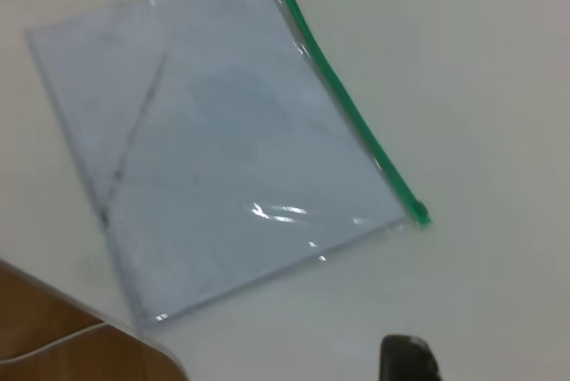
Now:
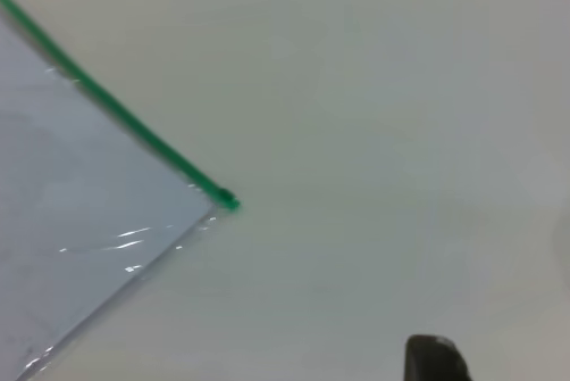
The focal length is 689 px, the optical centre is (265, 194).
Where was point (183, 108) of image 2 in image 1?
[403, 114]
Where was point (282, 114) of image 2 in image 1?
[499, 148]
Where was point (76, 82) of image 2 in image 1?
[311, 60]
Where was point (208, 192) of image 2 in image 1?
[403, 201]
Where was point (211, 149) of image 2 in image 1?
[419, 161]
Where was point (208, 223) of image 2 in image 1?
[396, 229]
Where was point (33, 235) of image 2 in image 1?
[236, 187]
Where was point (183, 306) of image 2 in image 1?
[349, 298]
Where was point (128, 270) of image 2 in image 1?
[311, 244]
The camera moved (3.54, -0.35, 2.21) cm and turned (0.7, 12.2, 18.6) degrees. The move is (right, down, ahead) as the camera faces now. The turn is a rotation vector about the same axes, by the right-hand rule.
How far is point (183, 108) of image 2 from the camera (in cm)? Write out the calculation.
Match in image 1: (403, 114)
Lens distortion: small
Without the rotation = (403, 114) rotated by (-0.7, -12.2, -18.6) degrees = (226, 108)
Shift in x = 226 - 183 = 43 px
Pixels from centre = 226 - 265 = -39 px
Depth = (focal length · move right - pixels from centre · move ahead) / shift = (689 · 3.54 - (-39) · 2.21) / 43 = (2439.06 - (-86.19)) / 43 = 2525.25 / 43 = 58.7 cm
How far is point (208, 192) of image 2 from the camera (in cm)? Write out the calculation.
Match in image 1: (403, 201)
Lens distortion: small
Without the rotation = (403, 201) rotated by (-0.7, -12.2, -18.6) degrees = (253, 189)
Shift in x = 253 - 208 = 45 px
Pixels from centre = 253 - 265 = -12 px
Depth = (focal length · move right - pixels from centre · move ahead) / shift = (689 · 3.54 - (-12) · 2.21) / 45 = (2439.06 - (-26.52)) / 45 = 2465.58 / 45 = 54.8 cm
